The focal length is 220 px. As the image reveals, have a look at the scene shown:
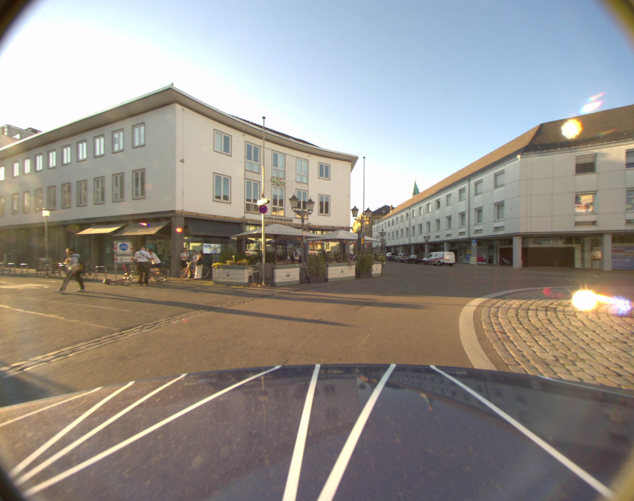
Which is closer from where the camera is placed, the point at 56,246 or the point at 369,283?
the point at 369,283

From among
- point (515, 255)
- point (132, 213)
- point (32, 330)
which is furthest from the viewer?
point (515, 255)

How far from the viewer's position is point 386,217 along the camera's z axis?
7166 centimetres

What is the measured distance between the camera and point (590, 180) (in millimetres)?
20741

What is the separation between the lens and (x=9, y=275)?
16.4m

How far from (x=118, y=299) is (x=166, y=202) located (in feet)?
26.5

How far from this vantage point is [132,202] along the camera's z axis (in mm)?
15213

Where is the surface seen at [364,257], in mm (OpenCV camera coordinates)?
(2710, 258, 13174)

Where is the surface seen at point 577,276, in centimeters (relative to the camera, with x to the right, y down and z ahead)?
(1782, 164, 1531)

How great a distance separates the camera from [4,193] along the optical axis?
22.5m

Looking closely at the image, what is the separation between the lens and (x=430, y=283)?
11848 mm

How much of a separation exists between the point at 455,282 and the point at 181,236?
16.3 m

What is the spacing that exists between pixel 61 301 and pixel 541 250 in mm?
37449

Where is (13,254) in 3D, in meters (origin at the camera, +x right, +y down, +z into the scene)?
(-29.90, 0.16, 21.84)

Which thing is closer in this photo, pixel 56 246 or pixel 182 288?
pixel 182 288

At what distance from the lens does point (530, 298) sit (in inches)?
302

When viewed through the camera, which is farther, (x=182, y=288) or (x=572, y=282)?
(x=572, y=282)

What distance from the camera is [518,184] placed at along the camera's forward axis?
2289 cm

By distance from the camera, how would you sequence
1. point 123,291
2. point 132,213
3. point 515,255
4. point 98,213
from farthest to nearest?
point 515,255 → point 98,213 → point 132,213 → point 123,291

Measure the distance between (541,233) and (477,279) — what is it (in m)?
16.0

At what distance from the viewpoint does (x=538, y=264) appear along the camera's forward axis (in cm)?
2459

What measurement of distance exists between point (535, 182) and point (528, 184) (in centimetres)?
64

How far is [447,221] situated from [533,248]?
12.0 metres
